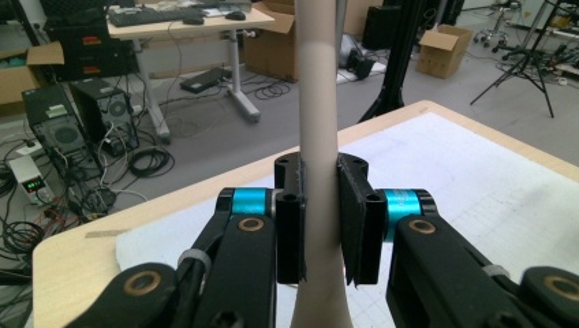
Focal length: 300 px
Estimate depth: the spot at pixel (141, 170). Use centimetres. Roughly is fine.

153

Estimate depth: the spot at pixel (262, 114). Use centimetres. Roughly is fine.

205

Estimate depth: the spot at pixel (200, 153). Use centimetres. Roughly is fine.

166

Estimate depth: the spot at pixel (104, 62). Use centimetres. Roughly is fine.

232

Estimate depth: the spot at pixel (403, 274). Use centimetres. Roughly is fine.

7

Estimate depth: the spot at pixel (493, 254). Use centimetres. Roughly is fine.

45

